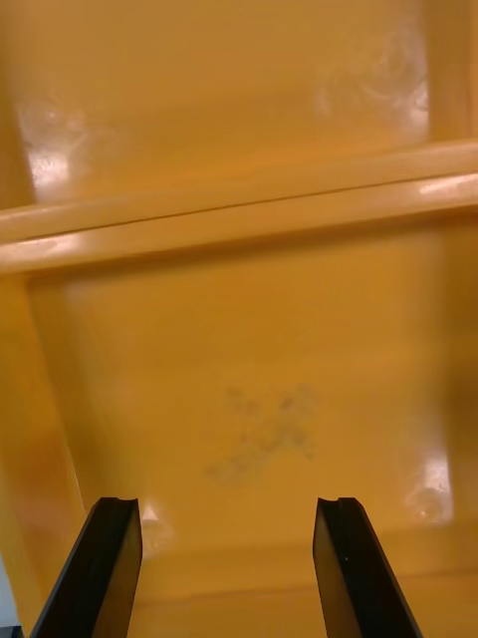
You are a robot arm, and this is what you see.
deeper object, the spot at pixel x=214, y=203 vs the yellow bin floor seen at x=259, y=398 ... the yellow bin floor seen at x=259, y=398
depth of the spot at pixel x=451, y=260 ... 25.1cm
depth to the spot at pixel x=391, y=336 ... 26.2cm
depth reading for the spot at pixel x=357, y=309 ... 25.9cm
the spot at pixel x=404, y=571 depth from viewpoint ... 29.8cm
